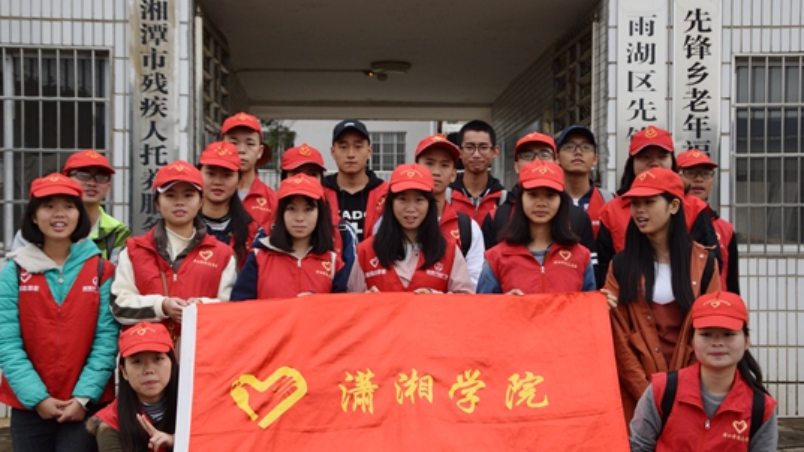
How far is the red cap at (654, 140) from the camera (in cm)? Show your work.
Edges: (629, 146), (673, 142)
Real span: about 18.1 cm
Span in the image = sqrt((673 - 629)^2 + (146 - 142)^2) = 44 px
Focal length: about 1200 px
Distance from the camera = focal length * real span / span in the image = 1200 * 18.1 / 44 = 493.6 cm
